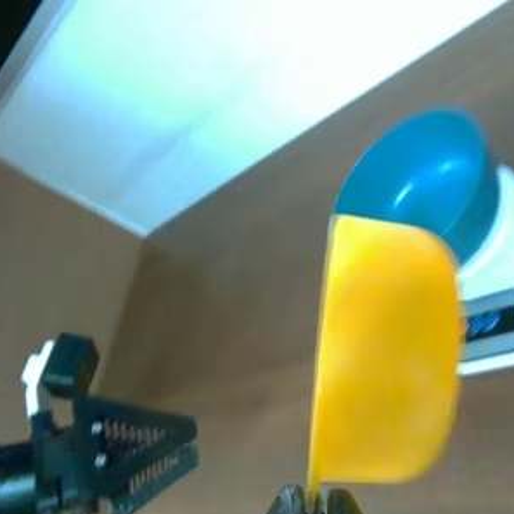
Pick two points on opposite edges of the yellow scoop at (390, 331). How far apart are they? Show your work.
Actual span ≈ 4.7 cm
Endpoints: (378, 482), (399, 225)
Apparent span = sqrt((399 - 378)^2 + (482 - 225)^2) = 258 px
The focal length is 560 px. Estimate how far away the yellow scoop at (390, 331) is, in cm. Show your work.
Distance = focal length * actual span / apparent span = 560 * 4.7 / 258 = 10.2 cm
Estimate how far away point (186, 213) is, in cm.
115.3
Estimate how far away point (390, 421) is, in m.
0.095
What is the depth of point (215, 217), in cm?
103.4
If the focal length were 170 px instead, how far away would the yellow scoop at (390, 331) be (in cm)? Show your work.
Distance = focal length * actual span / apparent span = 170 * 4.7 / 258 = 3.1 cm
